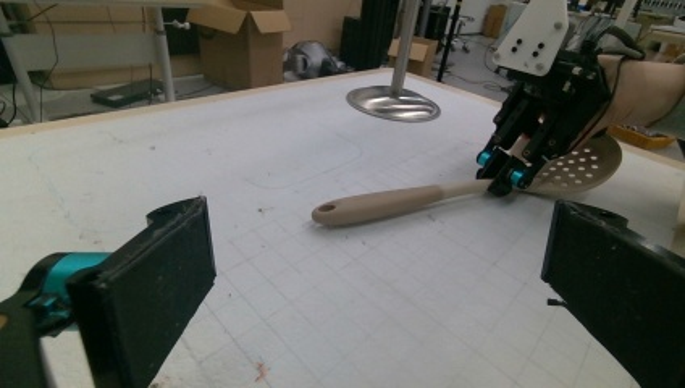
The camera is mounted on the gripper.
For this image, determine the depth of the slotted spatula at [388, 204]. Tell me briefly.
Answer: It's roughly 292 millimeters from the lens.
Looking at this photo, what's the depth of the point at [289, 238]? Tell me briefly.
Answer: 266 millimeters or so.
Estimate how far the slotted spatula at [388, 204] lies from the point at [189, 59] in the physical scene. Tell me briefly.
Answer: Close to 2528 millimeters.
Give an estimate of the distance between the point at [330, 269] and the point at [554, 362]. Tell me briefly.
Answer: Around 146 millimeters.
please estimate depth for the point at [335, 328]
Tell me briefly.
Answer: 205 millimeters from the camera.
What's nearer the camera in this picture, the point at [554, 362] or the point at [189, 59]? Tell me briefly.
Answer: The point at [554, 362], I think.
At what distance from the camera does the point at [330, 269] appear? Tell me briefly.
Answer: It's 245 millimeters away.
